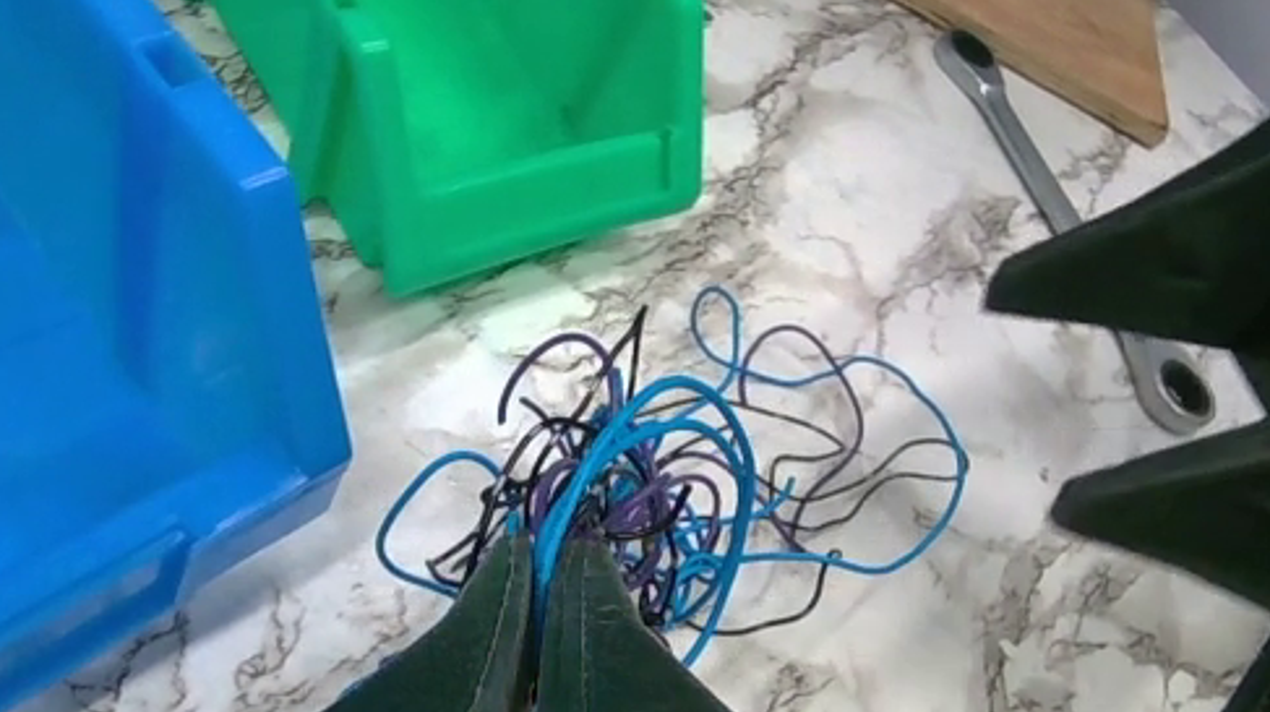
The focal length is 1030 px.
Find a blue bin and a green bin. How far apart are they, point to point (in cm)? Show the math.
Blue bin: pixel (50, 387), depth ≈ 26.1 cm
Green bin: pixel (468, 29), depth ≈ 38.5 cm
Offset in the image plane ≈ 16.8 cm
Depth offset = 38.5 − 26.1 = 12.4 cm
Straight-line distance = √(offset in the image plane² + depth offset²) = √(16.8² + 12.4²) = 20.9 cm
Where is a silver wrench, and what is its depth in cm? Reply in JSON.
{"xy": [1174, 395], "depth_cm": 44.7}
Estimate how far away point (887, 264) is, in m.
0.423
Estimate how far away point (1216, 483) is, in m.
0.213
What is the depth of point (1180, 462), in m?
0.216
